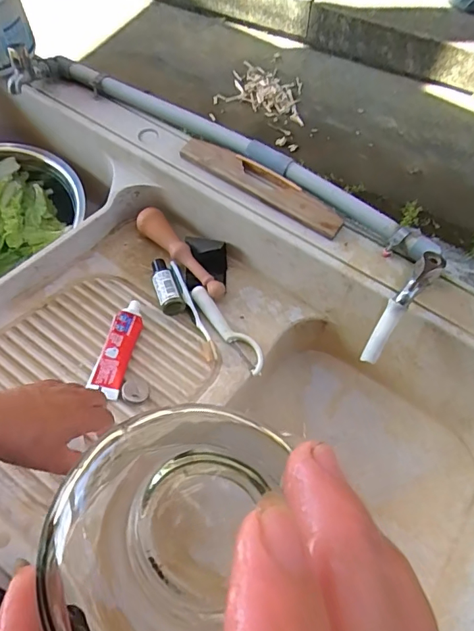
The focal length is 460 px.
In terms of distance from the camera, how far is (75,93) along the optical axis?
760 millimetres

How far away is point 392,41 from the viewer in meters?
2.028

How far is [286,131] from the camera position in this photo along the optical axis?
6.607ft

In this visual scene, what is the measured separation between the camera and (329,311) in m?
0.679

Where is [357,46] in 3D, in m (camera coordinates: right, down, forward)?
(0.556, -1.237, 2.101)

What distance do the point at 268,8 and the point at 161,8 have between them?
0.610 meters

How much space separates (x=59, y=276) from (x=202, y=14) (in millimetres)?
2215

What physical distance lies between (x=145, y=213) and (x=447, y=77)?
6.470 ft

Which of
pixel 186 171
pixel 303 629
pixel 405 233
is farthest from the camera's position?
pixel 186 171

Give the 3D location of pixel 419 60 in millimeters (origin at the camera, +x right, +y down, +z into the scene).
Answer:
(814, -1141, 2048)

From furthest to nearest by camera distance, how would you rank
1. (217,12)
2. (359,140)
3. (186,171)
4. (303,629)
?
(217,12), (359,140), (186,171), (303,629)

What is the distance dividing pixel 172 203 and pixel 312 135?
149.1 centimetres

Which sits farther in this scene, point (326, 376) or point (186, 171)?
point (326, 376)

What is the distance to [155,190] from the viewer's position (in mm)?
714

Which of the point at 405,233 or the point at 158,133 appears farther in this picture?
the point at 158,133

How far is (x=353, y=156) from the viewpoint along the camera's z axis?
195.2 centimetres

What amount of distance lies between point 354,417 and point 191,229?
39.7 centimetres

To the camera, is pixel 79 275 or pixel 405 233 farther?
pixel 79 275

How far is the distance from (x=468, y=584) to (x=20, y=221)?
2.742ft

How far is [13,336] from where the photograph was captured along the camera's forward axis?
0.609m

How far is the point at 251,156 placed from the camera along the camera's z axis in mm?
665

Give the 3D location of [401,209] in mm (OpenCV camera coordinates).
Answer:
(609, -393, 1702)

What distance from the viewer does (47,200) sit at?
2.711ft
